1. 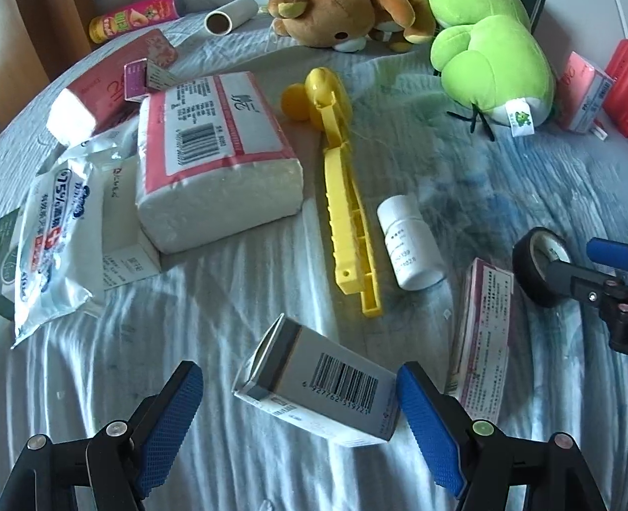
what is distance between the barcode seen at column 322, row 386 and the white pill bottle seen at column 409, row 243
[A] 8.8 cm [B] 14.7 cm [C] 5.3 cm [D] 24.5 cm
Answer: A
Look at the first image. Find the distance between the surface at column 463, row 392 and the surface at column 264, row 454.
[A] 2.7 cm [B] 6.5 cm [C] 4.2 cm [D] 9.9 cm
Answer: D
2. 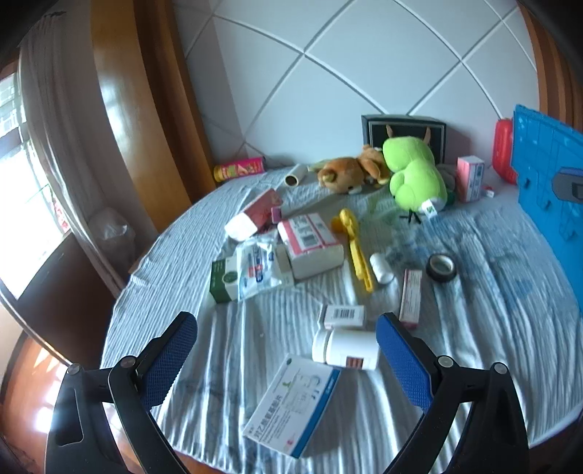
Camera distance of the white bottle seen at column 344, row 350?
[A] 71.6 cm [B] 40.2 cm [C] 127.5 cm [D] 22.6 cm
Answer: D
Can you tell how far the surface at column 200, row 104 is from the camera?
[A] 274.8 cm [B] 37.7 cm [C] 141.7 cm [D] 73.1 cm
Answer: D
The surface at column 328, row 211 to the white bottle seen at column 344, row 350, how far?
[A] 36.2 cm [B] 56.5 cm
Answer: A
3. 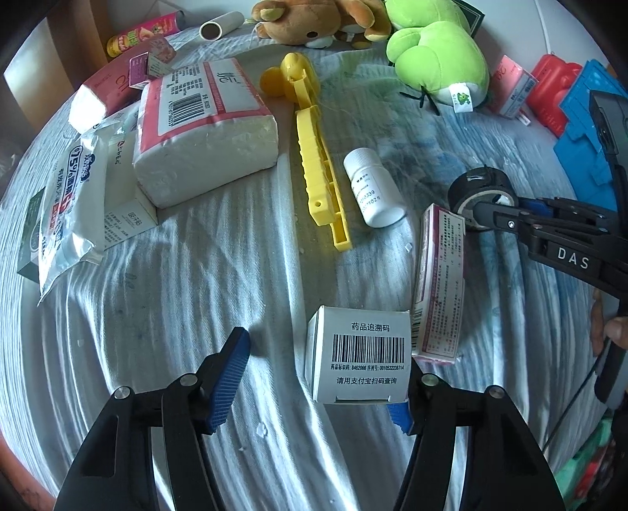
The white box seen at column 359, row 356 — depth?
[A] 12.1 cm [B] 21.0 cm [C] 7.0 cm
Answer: C
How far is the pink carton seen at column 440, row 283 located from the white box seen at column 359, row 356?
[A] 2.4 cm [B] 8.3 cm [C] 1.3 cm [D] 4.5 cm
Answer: B
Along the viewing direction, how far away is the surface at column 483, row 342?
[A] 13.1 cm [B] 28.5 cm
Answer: A
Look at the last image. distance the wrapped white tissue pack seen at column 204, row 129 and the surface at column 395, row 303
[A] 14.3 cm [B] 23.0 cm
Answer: A
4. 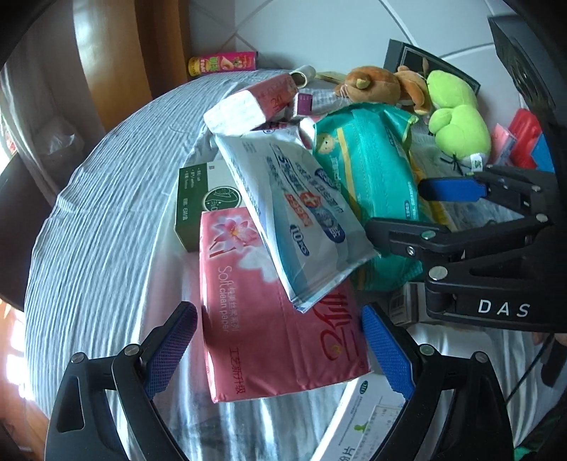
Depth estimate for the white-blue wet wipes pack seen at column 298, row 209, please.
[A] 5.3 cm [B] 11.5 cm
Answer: B
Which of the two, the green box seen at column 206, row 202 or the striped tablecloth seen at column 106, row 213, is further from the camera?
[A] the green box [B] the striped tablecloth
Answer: B
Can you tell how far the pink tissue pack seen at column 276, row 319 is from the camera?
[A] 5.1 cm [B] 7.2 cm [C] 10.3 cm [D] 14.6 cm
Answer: C
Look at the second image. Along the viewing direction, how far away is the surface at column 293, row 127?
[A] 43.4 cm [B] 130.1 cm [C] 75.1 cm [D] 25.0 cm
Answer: C
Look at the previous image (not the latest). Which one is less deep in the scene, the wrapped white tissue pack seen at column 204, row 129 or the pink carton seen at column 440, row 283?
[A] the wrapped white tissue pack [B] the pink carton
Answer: A
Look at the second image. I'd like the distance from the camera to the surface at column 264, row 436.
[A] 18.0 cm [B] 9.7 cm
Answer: A
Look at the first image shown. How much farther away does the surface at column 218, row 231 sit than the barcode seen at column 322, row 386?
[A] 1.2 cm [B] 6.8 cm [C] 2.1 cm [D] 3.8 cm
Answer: B
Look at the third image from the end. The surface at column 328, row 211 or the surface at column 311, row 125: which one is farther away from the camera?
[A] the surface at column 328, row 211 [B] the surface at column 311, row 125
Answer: B
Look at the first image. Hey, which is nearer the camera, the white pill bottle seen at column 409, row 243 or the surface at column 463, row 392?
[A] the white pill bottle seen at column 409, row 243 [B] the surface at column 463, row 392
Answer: B
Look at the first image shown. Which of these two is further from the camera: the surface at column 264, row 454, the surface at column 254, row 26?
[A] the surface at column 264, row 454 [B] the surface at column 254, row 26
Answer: B
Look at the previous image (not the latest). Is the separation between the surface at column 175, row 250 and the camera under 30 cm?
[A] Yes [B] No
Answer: A
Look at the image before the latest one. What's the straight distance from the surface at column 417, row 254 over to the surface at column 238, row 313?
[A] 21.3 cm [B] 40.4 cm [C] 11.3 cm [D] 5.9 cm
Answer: C
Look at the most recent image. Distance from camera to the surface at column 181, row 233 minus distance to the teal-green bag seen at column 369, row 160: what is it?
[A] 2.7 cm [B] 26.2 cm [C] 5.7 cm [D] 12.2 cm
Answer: A
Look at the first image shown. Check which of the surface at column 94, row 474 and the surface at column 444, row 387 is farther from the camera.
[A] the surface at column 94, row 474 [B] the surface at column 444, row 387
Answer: B
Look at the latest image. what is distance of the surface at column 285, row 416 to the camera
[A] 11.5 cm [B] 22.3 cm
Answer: A
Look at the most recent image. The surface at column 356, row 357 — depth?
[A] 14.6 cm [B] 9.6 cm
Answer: B
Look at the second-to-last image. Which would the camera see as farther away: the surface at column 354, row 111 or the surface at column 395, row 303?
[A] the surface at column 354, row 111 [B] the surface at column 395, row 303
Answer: A
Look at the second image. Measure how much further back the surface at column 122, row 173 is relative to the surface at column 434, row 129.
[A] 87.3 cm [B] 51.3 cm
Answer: B
